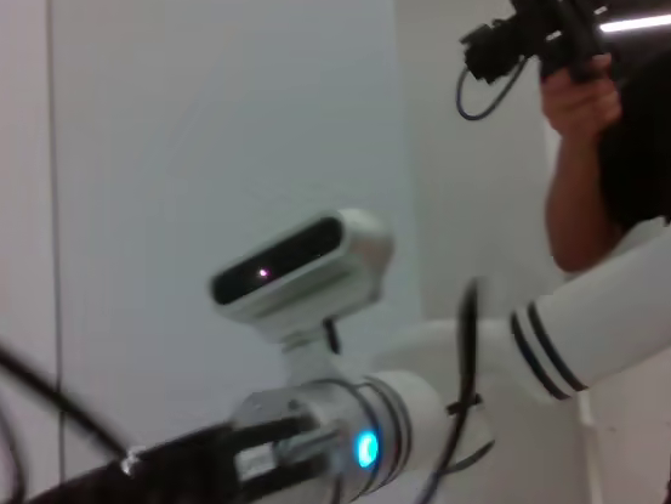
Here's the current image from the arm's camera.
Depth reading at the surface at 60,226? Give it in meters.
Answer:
about 0.811 m
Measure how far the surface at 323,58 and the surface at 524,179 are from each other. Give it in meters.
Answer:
about 1.038 m
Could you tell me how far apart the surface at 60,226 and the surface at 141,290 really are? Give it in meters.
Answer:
about 0.118 m
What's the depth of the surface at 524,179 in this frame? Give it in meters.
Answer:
about 1.772 m
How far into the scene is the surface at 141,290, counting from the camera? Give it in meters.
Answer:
about 0.798 m
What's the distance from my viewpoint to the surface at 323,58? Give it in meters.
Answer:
about 0.844 m
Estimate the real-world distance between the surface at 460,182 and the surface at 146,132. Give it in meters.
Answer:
about 1.066 m
